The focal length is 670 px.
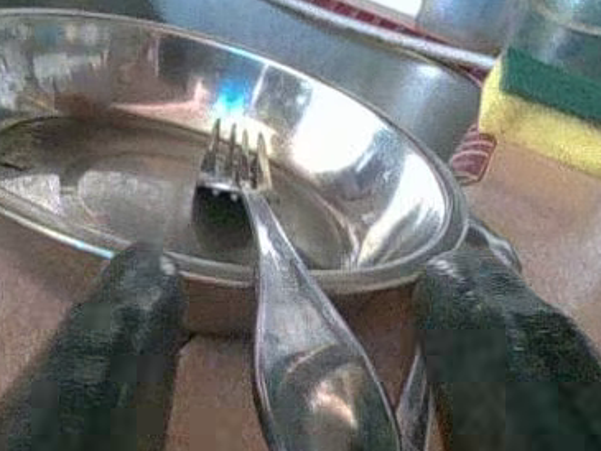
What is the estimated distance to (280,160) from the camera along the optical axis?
0.739ft

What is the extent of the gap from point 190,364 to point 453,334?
0.062m

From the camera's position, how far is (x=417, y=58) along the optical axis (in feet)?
1.658

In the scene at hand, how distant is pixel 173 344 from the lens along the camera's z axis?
0.321 feet

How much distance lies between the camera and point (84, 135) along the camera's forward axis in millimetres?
202

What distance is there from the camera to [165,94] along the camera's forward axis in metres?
0.222

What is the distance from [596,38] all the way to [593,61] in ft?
0.047

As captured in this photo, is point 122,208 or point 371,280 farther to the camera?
point 122,208

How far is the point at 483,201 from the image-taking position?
26.3 centimetres

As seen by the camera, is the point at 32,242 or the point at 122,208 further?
the point at 122,208

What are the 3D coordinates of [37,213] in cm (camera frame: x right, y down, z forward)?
(-4.5, -0.2, 10.9)

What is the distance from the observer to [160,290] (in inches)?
3.68

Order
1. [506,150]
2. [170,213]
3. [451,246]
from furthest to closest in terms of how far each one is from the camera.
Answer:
[506,150] > [170,213] > [451,246]

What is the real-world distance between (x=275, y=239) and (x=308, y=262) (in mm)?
48

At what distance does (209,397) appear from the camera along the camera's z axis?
0.126 m

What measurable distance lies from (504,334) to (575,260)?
0.584 feet

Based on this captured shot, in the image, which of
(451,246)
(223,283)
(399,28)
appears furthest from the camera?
(399,28)

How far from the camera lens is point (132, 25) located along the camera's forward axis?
0.213m

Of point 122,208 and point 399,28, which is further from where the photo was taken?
point 399,28

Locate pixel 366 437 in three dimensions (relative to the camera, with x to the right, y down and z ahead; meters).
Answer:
(0.009, 0.029, 0.091)

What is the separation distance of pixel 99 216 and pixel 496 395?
0.416 ft

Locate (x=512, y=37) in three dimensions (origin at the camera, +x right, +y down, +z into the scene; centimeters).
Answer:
(14.7, -13.1, 47.9)
